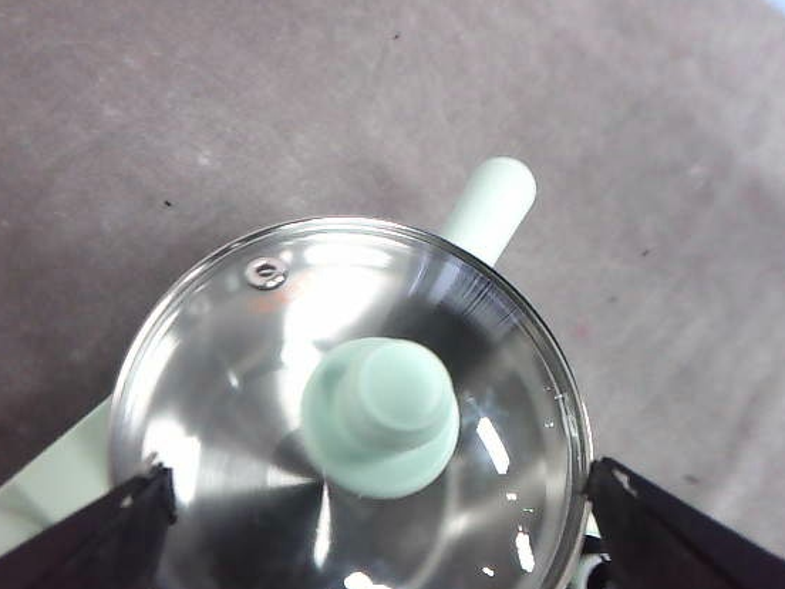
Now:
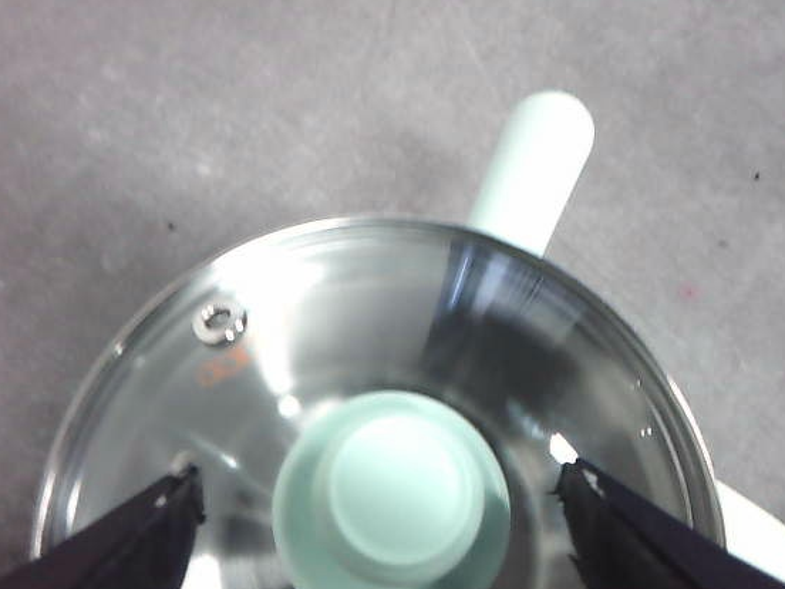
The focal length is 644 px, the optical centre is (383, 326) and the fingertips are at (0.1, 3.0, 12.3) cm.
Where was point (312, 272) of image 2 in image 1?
[335, 252]
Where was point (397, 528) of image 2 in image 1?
[400, 406]
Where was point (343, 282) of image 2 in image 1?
[356, 264]
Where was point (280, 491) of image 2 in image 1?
[308, 387]
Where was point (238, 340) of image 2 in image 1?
[276, 289]
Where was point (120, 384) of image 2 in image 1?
[187, 301]
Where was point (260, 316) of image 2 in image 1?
[295, 275]
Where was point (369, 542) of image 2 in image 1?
[380, 411]
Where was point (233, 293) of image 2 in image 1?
[281, 255]
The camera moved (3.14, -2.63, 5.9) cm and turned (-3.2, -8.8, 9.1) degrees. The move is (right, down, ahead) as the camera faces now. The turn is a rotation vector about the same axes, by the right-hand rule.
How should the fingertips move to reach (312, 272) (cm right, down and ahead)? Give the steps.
Same point in image 1: (335, 252)
Lens distortion: small
Corrected for the turn = (335, 252) rotated by (3.2, 8.8, -9.1) degrees = (420, 216)
Disparity in x = 420 - 312 = 108 px
Pixels from centre = 420 - 383 = 37 px
Depth = (focal length × move right - pixels from centre × move ahead) / disparity = (644 × 3.14 - 37 × 5.9) / 108 = (2022.16 - 218.3) / 108 = 1803.86 / 108 = 16.7 cm
Right of the camera = (x - centre x) × depth / focal length = (312 - 383) × 16.7 / 644 = -1.8 cm
Down from the camera = (y - centre y) × depth / focal length = (272 - 326) × 16.7 / 644 = -1.4 cm
From the fingertips = (right, down, depth) - fingertips = (-1.8, -1.4, 16.7) - (0.1, 3.0, 12.3) = (-1.9, -4.4, 4.4) cm
Between the fingers? no
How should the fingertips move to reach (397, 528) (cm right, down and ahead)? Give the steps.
Same point in image 1: (400, 406)
Lens distortion: small
Corrected for the turn = (400, 406) rotated by (3.2, 8.8, -9.1) degrees = (509, 359)
Disparity in y = 359 - 528 = -169 px
Pixels from centre = 359 - 326 = 33 px
Depth = (focal length × move down - pixels from centre × move ahead) / disparity = (644 × (-2.63) - 33 × 5.9) / (-169) = (-1693.72 - 194.7) / (-169) = -1888.42 / (-169) = 11.2 cm
Right of the camera = (x - centre x) × depth / focal length = (397 - 383) × 11.2 / 644 = 0.2 cm
Down from the camera = (y - centre y) × depth / focal length = (528 - 326) × 11.2 / 644 = 3.5 cm
From the fingertips = (right, down, depth) - fingertips = (0.2, 3.5, 11.2) - (0.1, 3.0, 12.3) = (0.1, 0.5, -1.1) cm
Between the fingers? yes
